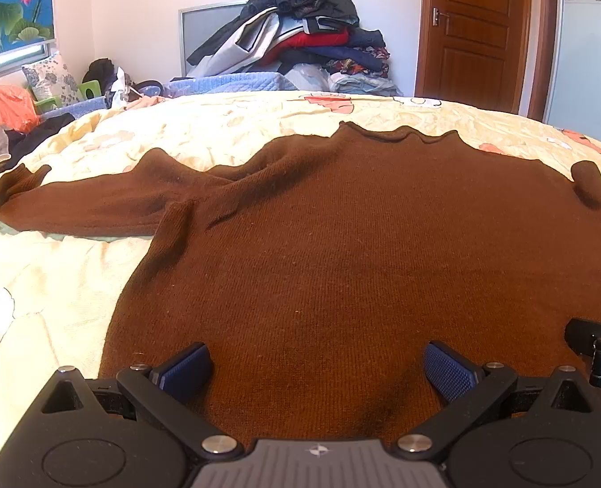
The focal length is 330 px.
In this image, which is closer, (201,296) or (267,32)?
(201,296)

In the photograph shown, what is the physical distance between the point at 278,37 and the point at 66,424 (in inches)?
78.51

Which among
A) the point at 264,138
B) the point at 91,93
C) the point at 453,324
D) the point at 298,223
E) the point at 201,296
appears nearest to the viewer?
the point at 453,324

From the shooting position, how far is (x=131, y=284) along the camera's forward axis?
0.553 feet

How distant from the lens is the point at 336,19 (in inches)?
62.18

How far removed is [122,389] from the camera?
0.253 feet

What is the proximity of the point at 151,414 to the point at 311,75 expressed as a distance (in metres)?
2.01

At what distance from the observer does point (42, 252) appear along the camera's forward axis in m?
0.21

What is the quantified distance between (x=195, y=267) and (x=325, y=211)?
8.7cm

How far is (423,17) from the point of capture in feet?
6.05

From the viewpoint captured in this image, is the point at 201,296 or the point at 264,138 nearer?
the point at 201,296

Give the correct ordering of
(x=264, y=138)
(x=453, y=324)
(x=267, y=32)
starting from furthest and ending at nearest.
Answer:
(x=267, y=32)
(x=264, y=138)
(x=453, y=324)

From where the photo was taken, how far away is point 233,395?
0.406 feet

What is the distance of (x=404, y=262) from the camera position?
0.17 meters

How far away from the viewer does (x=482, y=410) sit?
0.06 metres

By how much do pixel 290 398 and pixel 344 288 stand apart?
0.207 ft

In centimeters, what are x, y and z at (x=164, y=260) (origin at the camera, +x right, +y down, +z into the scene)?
(-8.0, 0.8, 18.4)

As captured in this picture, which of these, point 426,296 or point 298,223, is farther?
point 298,223

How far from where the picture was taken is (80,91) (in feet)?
6.34

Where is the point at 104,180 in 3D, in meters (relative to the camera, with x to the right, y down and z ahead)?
(-0.198, -0.066, 0.290)

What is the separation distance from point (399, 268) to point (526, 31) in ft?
9.09

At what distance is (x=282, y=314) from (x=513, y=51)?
2.79m

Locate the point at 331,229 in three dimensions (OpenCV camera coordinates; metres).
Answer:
(0.018, -0.009, 0.197)
